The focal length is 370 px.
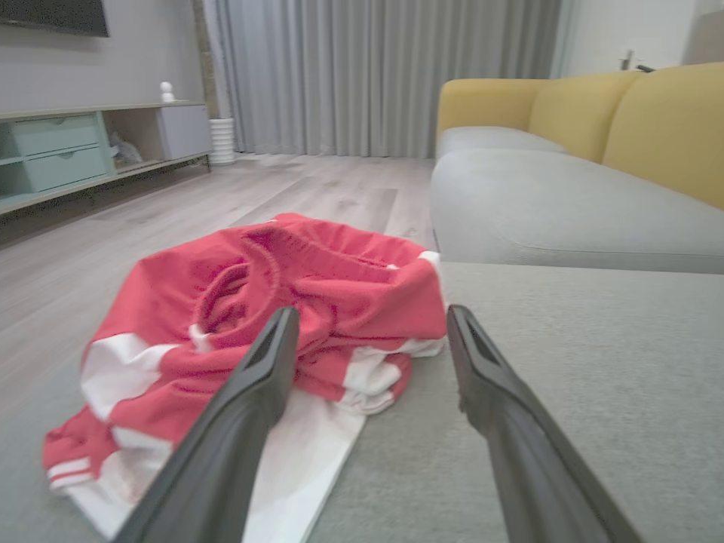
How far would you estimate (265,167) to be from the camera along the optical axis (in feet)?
10.190

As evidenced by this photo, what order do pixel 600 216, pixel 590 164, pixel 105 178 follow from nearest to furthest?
pixel 600 216 < pixel 590 164 < pixel 105 178

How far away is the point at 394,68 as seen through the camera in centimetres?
333.0

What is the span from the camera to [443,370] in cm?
25.0

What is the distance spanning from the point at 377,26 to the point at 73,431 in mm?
3757

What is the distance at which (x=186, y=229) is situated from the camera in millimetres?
1694

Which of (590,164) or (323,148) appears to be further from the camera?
(323,148)

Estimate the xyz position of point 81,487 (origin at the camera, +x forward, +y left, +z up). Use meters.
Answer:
(0.177, 0.140, -0.108)

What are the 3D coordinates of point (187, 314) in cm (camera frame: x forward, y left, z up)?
(24.2, 11.4, -2.8)

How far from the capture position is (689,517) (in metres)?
0.156

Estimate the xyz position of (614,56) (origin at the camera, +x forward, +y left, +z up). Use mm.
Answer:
(2046, -1426, 1217)

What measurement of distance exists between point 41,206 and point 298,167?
1695mm

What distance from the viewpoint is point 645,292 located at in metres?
0.352

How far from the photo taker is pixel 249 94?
3597 mm

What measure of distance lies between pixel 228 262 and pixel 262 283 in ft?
0.214

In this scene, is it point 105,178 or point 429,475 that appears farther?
point 105,178

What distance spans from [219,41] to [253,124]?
0.755 metres

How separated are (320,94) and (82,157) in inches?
89.31

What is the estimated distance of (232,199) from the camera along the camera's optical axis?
2160 millimetres

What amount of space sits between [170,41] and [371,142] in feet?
5.860

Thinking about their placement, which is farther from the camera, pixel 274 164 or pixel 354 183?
pixel 274 164

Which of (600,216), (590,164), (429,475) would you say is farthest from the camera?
(590,164)

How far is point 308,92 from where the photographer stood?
11.545 ft
